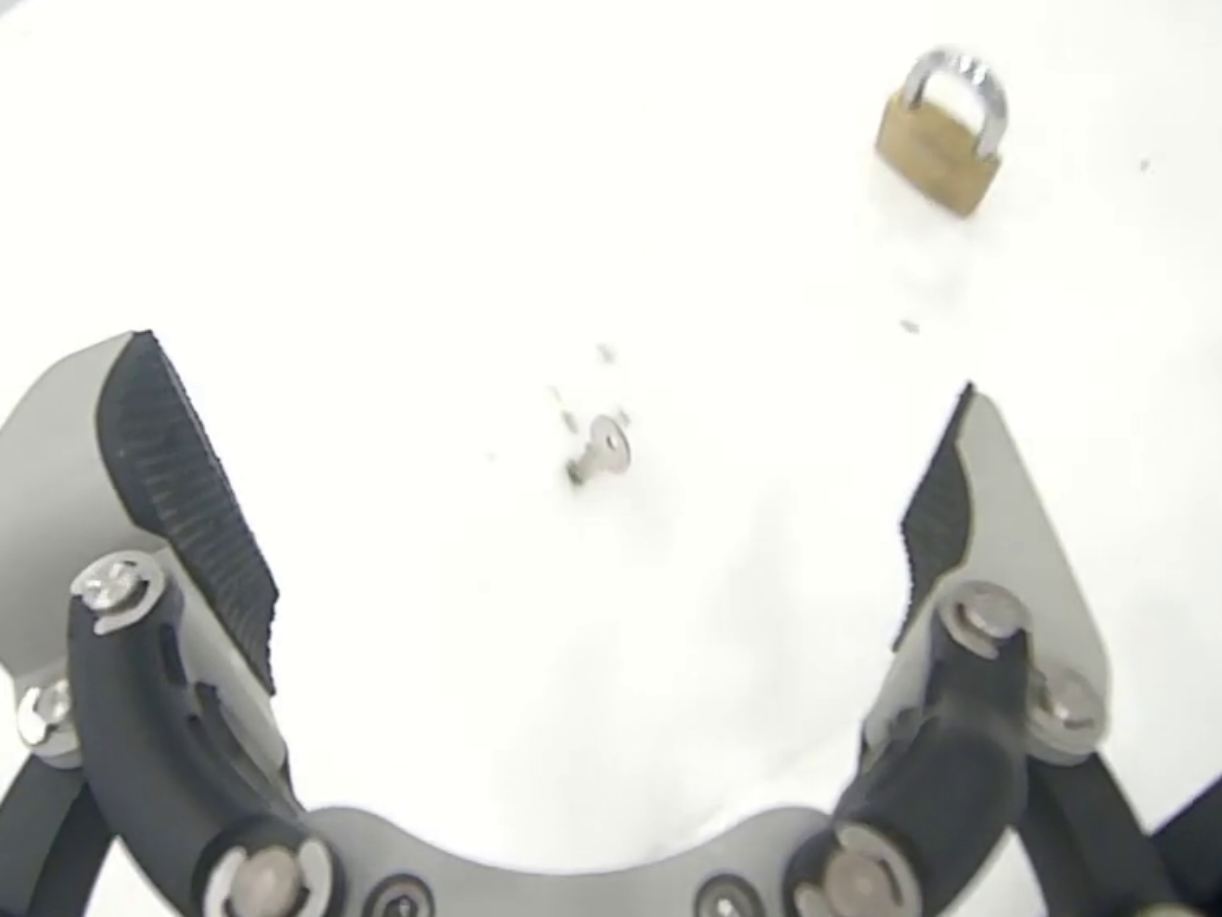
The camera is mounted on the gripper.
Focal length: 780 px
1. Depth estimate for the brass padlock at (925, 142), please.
27.4 centimeters.
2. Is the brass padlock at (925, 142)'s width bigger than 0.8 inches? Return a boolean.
True
